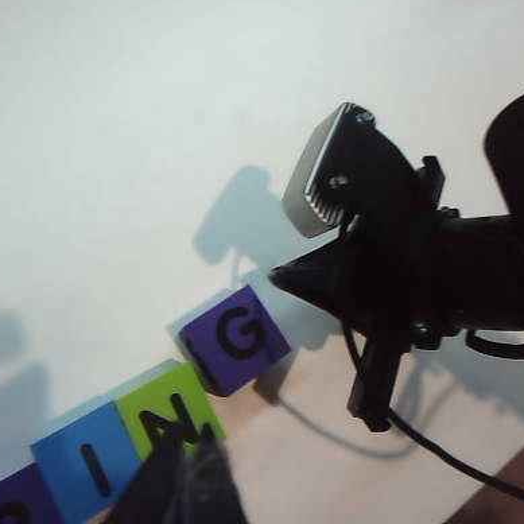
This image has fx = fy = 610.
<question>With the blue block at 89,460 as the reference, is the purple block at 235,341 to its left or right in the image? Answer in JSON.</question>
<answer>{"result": "right"}</answer>
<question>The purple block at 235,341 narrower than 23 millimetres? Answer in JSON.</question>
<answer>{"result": false}</answer>
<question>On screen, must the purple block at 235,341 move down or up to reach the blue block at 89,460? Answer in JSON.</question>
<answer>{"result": "down"}</answer>
